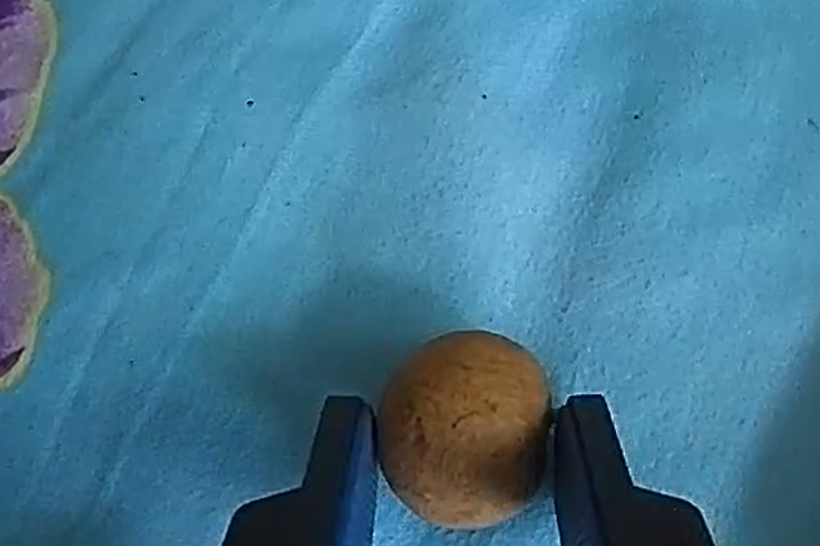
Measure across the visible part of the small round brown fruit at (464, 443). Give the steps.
Physical size ≈ 2.7 cm
Edges: (464, 331), (464, 531)
Size in pixels = 531 − 331 = 200 px
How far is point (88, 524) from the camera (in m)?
0.128
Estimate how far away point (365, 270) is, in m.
0.145
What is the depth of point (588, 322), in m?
0.137
